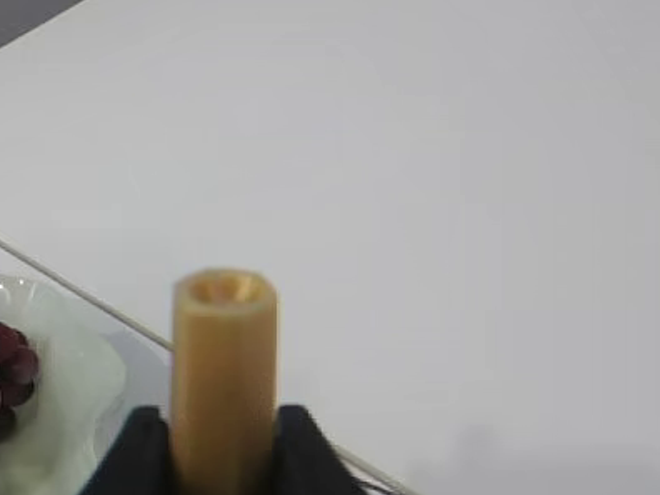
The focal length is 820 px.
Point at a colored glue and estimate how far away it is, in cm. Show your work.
Location: (224, 367)
Edges: (175, 479), (264, 479)
Size in pixels = 264 − 175 = 89 px
True size ≈ 1.1 cm
Distance from the camera = focal length × true size / size in pixels = 820 × 1.1 / 89 = 10.1 cm
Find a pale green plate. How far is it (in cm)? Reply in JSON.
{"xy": [59, 374], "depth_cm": 38.9}
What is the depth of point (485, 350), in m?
0.40
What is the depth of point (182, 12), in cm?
74.9
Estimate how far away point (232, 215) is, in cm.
50.9
